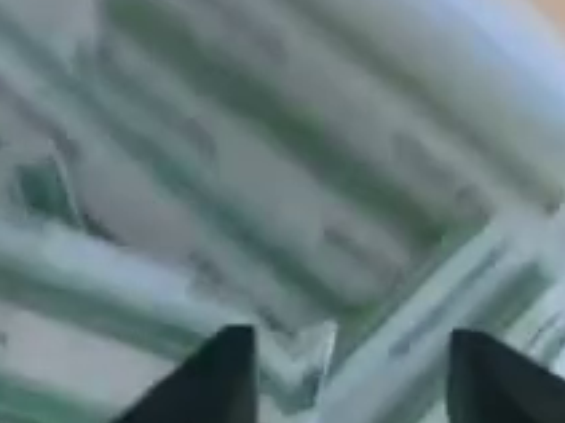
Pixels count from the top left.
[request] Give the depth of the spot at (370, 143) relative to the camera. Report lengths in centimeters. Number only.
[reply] 15.6
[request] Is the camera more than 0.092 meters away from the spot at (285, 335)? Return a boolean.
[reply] true
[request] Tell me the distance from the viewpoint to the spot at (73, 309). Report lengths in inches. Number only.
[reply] 6.0
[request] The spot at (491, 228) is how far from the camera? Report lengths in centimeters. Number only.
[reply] 16.0
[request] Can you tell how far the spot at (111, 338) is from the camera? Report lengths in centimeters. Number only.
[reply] 15.2
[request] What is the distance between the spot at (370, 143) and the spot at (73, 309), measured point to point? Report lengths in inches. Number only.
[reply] 2.4
